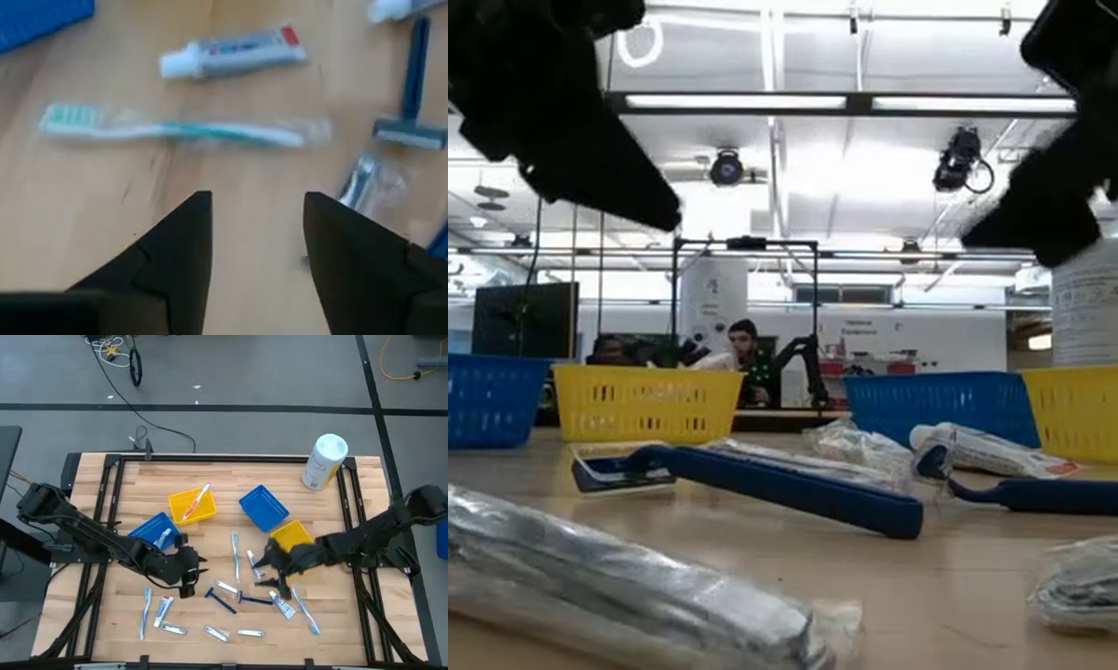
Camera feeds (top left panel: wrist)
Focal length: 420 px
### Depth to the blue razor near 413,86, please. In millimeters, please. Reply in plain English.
Looks like 271mm.

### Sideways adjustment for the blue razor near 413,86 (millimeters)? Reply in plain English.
Something like 113mm to the right.

